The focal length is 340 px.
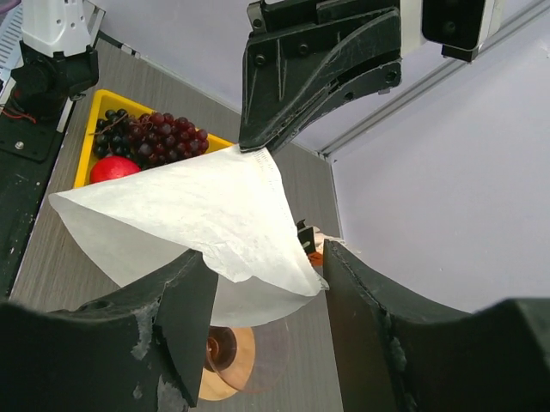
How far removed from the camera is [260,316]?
142 mm

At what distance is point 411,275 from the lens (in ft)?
2.614

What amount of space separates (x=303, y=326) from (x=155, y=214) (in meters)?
0.646

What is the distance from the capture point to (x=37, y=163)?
0.499 metres

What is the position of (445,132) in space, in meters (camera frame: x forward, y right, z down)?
(0.837, 0.424, -0.183)

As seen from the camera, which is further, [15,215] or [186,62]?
[186,62]

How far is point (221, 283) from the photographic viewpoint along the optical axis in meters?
0.138

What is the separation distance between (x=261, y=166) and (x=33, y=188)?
18.07 inches

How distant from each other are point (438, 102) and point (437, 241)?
14.71 inches

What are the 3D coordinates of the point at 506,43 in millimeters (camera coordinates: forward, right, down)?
(786, 543, -383)

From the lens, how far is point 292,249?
0.138 meters

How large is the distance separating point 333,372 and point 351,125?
70.2 cm

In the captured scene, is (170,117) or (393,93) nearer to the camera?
(170,117)

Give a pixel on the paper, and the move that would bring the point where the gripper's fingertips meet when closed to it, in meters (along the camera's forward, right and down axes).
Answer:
(198, 210), offset (-0.004, -0.031, -0.016)

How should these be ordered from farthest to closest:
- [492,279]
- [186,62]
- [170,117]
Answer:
[186,62], [492,279], [170,117]

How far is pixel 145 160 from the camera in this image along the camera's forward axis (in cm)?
56.5

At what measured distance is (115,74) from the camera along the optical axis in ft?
2.187

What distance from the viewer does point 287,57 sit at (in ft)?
0.729
